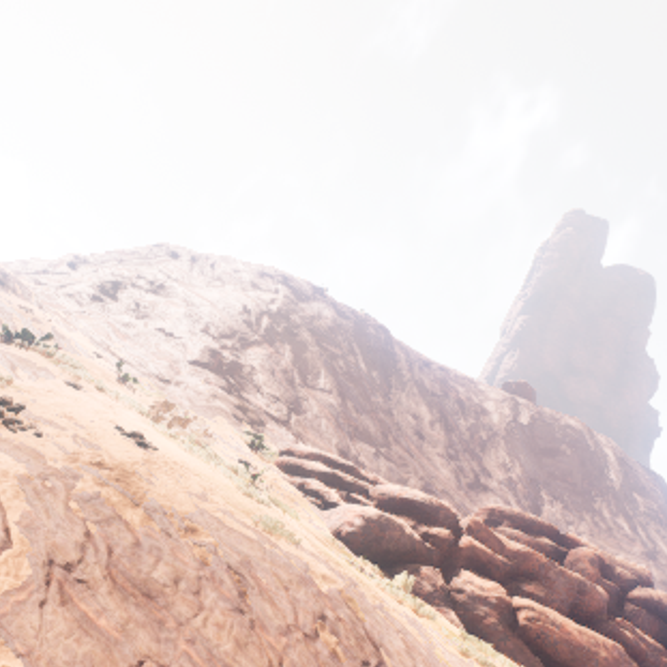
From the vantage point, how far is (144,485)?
7.80 m

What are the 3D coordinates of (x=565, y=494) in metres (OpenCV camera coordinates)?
(16.80, 12.39, 54.43)

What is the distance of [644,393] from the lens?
7914 centimetres

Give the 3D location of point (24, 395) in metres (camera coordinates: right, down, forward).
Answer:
(-4.65, 0.94, 9.65)

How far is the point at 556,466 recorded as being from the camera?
56.4m

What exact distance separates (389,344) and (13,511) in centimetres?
4592

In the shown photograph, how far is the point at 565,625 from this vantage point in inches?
616

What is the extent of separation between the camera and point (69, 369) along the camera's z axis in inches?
555

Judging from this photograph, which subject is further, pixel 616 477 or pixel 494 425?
pixel 616 477

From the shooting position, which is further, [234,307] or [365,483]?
[234,307]

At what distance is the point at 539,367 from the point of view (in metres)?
79.6

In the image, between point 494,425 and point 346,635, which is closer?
point 346,635

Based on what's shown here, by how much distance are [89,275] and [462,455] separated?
85.8 feet

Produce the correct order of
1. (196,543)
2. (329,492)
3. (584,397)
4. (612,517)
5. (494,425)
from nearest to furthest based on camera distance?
(196,543)
(329,492)
(494,425)
(612,517)
(584,397)

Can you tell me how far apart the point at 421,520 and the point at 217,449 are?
5.42 metres

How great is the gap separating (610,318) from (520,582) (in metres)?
70.6

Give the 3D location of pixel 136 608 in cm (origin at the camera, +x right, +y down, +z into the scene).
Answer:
(-166, 233, 539)

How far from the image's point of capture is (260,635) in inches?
246

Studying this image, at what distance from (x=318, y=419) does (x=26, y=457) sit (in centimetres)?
2323

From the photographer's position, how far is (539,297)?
84.0 m

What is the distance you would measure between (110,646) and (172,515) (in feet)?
8.41

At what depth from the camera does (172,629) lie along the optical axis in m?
5.46

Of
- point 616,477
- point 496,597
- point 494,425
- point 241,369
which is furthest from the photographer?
point 616,477
